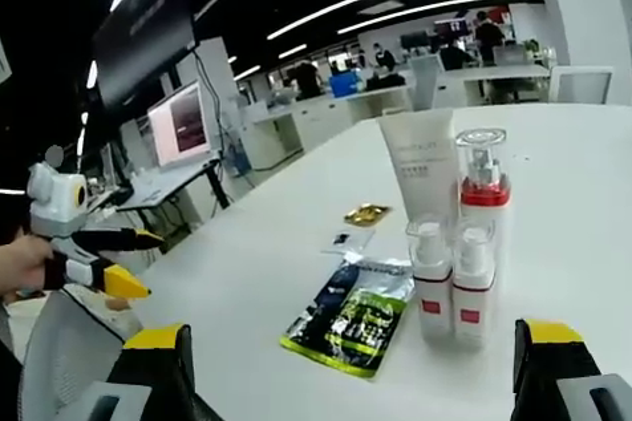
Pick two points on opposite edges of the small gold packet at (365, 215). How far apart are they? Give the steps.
Actual size ≈ 7.0 cm
Edge pixels: (345, 215), (384, 215)
Size in the image = 384 - 345 = 39 px
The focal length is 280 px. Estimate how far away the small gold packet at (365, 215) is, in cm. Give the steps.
Distance = focal length * actual size / size in the image = 280 * 7.0 / 39 = 50.3 cm
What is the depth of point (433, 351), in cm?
22.0
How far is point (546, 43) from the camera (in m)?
3.544
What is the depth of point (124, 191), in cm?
72.7
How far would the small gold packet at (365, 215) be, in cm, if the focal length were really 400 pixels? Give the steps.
Distance = focal length * actual size / size in the image = 400 * 7.0 / 39 = 71.8 cm
